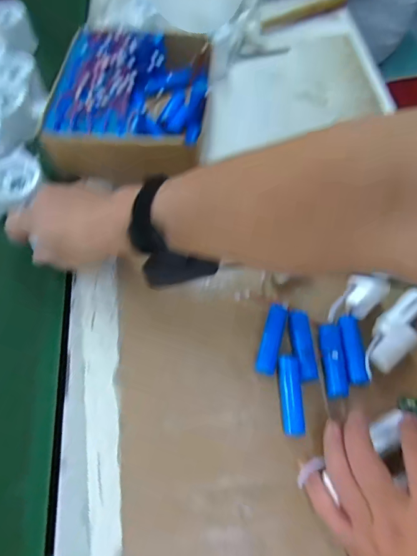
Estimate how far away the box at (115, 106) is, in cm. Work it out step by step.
Edge pixels: (46, 108), (205, 108)
Physical size ≈ 20.6 cm
Size in pixels = 205 - 46 = 159 px
Focal length ≈ 390 px
Depth = focal length * physical size / size in pixels = 390 * 20.6 / 159 = 50.5 cm
